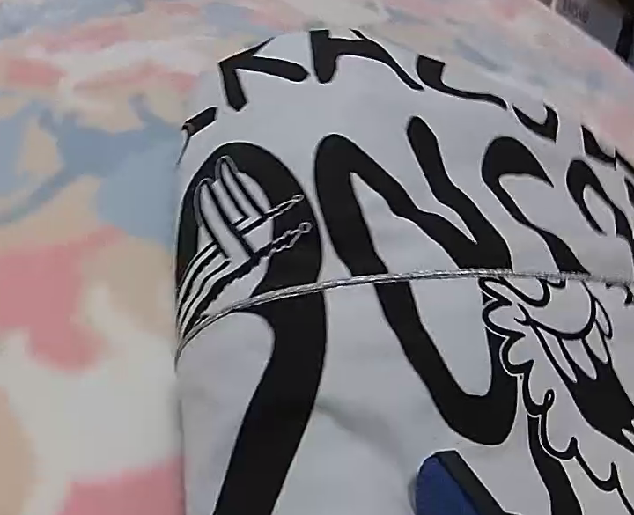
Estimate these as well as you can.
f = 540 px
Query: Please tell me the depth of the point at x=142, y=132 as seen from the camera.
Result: It's about 28.4 centimetres away.
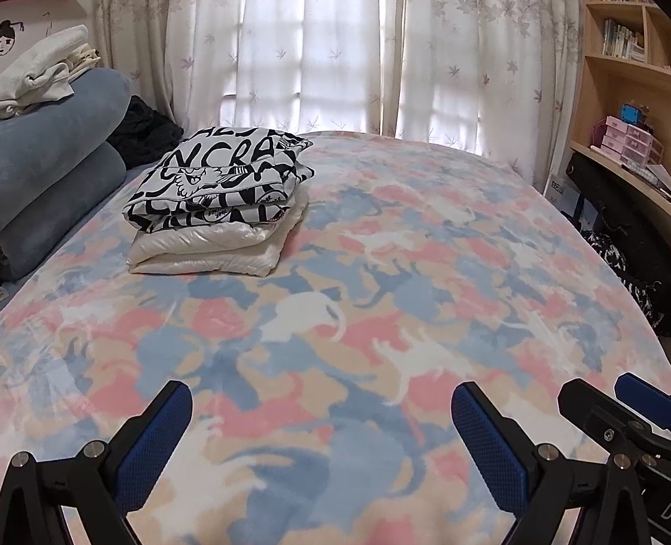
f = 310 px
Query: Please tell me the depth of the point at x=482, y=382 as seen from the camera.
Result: It's about 36.1 centimetres away.
